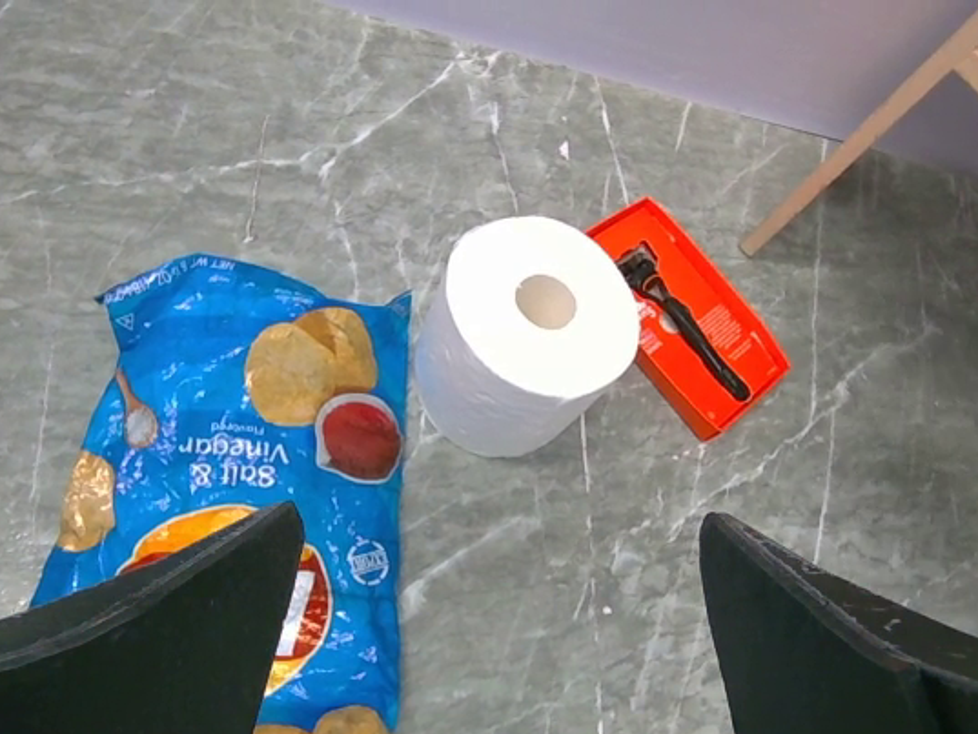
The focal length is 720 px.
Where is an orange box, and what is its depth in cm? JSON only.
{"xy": [736, 332], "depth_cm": 53.8}
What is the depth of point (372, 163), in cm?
50.0
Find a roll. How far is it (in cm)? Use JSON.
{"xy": [530, 326], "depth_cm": 37.4}
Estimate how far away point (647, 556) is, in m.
0.465
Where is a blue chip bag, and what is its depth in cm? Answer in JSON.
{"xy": [255, 396], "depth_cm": 37.7}
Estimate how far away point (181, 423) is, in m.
0.359
